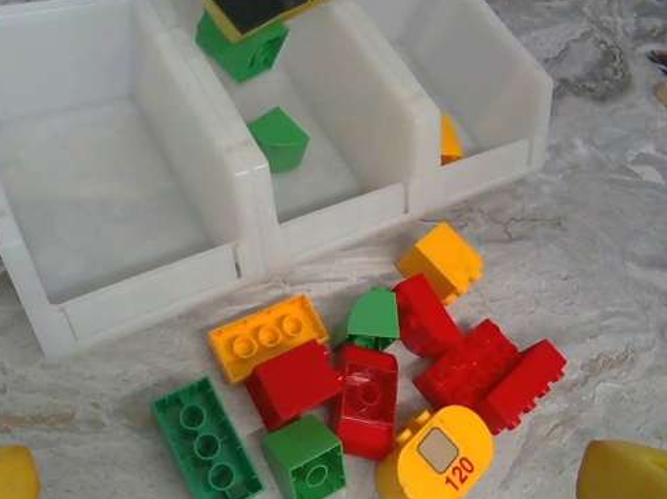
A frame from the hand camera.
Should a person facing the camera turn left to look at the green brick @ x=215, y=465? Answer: no
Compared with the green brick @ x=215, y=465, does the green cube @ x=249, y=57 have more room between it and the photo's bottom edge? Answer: yes
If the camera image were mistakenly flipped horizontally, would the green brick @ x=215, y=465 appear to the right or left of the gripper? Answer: right
